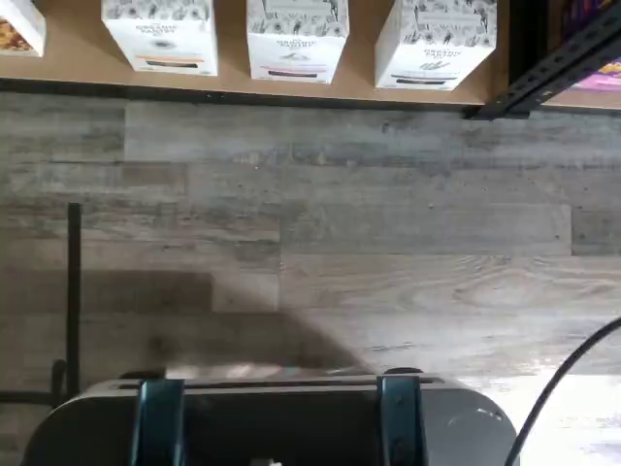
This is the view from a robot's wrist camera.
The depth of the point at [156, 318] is 0.913 m.
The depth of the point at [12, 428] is 0.889 m.
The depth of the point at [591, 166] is 0.987 m.
